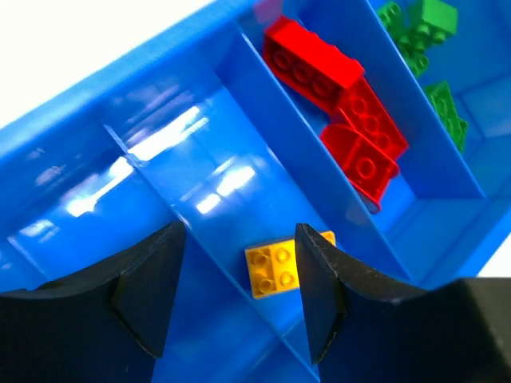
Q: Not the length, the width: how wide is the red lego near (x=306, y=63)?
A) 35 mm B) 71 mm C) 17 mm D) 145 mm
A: A) 35 mm
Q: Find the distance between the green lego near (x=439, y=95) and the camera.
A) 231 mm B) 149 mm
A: A) 231 mm
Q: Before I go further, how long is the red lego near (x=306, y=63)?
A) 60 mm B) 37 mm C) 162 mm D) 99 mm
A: A) 60 mm
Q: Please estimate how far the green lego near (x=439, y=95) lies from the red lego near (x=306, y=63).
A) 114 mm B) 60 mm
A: A) 114 mm
